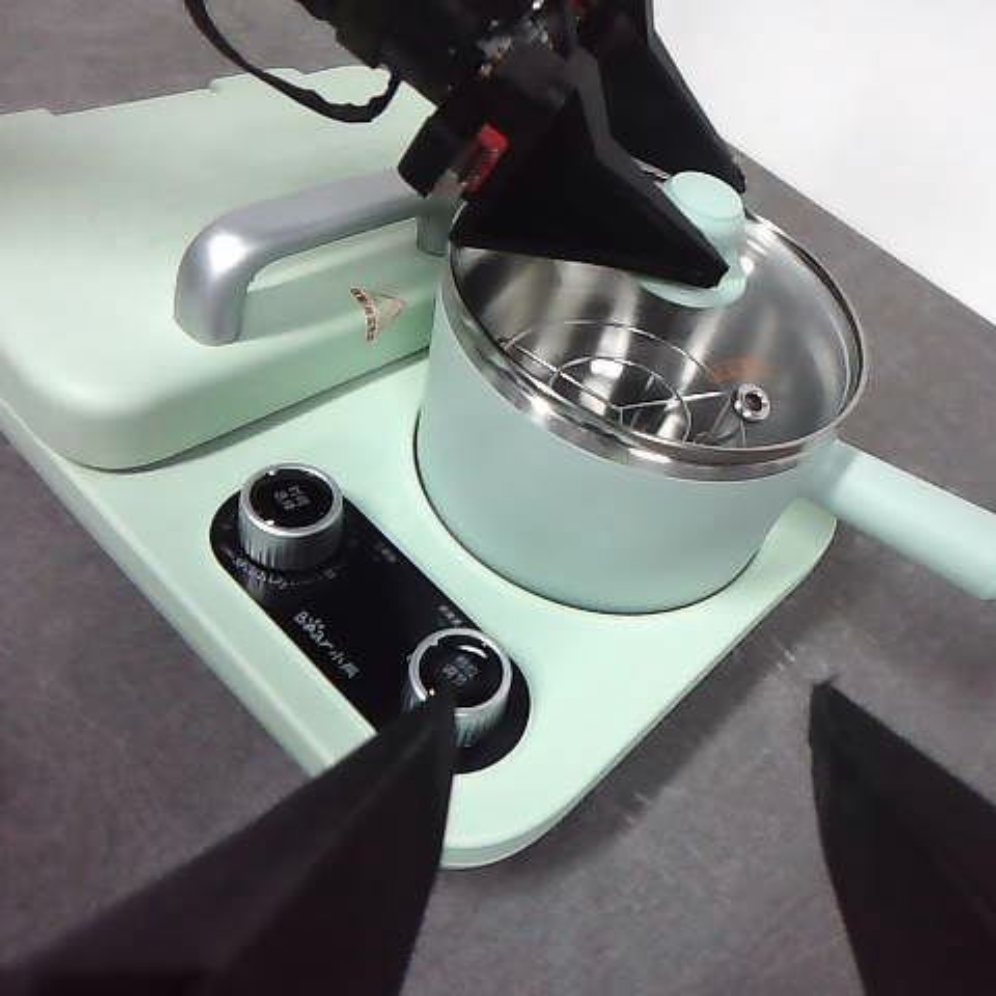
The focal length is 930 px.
| the lid @ (694, 389) distance from lens | 34.8 centimeters |
| left/right shift for the lid @ (694, 389) | 2.3 centimeters right |
| lateral correction for the dial @ (289, 513) | left |
| the dial @ (289, 513) camera depth | 31.6 centimeters |
